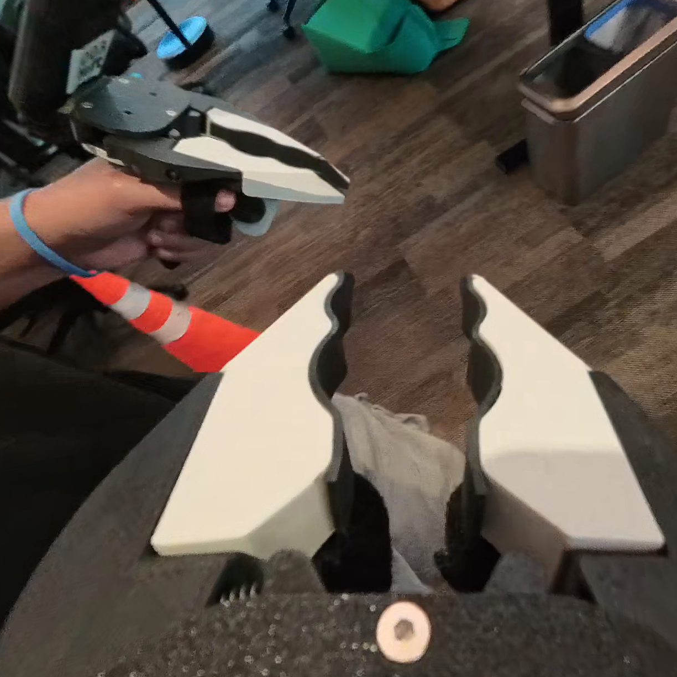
what depth is the spot at pixel (476, 102) at
Answer in centimeters. Format: JSON
Answer: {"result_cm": 167.4}
So how far away from us is the spot at pixel (122, 85) in this picture? Answer in centimeters. Format: JSON
Answer: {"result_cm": 30.0}
The spot at pixel (190, 458) from the spot at pixel (529, 96), distance? Answer in centimeters. Format: JSON
Answer: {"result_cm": 134.6}
Looking at this photo, what's the depth of the spot at pixel (190, 458)? Answer in centimeters. Format: JSON
Answer: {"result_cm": 8.1}
closer one? the spot at pixel (79, 290) / the spot at pixel (477, 187)
Format: JSON
Answer: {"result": "spot at pixel (477, 187)"}
The spot at pixel (529, 96) vs the spot at pixel (65, 613), which is nearer the lens? Format: JSON
Answer: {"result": "spot at pixel (65, 613)"}
How far off is the spot at pixel (477, 187) from the spot at pixel (122, 85)? Answer in centimeters. Format: JSON
Answer: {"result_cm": 143.6}
